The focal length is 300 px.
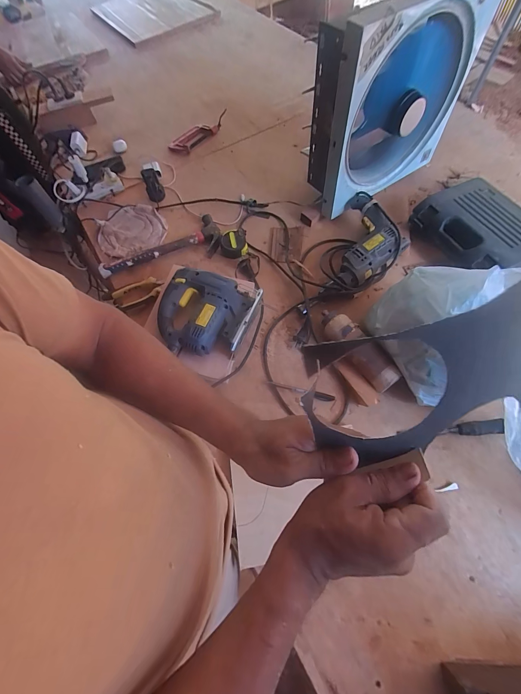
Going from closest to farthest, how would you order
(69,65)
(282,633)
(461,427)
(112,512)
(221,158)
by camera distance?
(112,512) < (282,633) < (461,427) < (221,158) < (69,65)

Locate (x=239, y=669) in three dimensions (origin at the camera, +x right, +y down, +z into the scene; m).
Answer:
(-0.015, 0.223, 0.223)

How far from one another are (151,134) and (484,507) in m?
1.35

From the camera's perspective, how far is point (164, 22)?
1333 mm

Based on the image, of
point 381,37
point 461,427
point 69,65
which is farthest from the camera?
point 69,65

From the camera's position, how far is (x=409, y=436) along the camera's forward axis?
25.6 cm

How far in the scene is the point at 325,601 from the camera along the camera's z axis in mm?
508

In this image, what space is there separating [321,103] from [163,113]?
757 mm

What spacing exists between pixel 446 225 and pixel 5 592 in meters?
0.90

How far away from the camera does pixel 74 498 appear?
0.621ft

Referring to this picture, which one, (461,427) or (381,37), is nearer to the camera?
(381,37)

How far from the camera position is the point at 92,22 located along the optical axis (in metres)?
1.41

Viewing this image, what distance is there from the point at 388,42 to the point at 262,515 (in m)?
0.85

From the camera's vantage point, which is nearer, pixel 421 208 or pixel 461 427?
pixel 461 427

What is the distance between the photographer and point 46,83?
0.99 meters

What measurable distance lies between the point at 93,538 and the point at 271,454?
0.468ft

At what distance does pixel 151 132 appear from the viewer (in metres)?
0.99

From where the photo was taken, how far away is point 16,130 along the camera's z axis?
59.58 inches

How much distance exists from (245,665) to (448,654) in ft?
1.49

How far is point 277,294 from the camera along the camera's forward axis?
74.5 centimetres

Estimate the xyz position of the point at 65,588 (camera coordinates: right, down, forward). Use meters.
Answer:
(-0.105, 0.129, 0.171)

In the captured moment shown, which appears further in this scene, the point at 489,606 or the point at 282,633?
the point at 489,606

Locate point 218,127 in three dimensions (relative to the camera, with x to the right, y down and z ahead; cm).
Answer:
(-14.2, -75.0, 96.7)
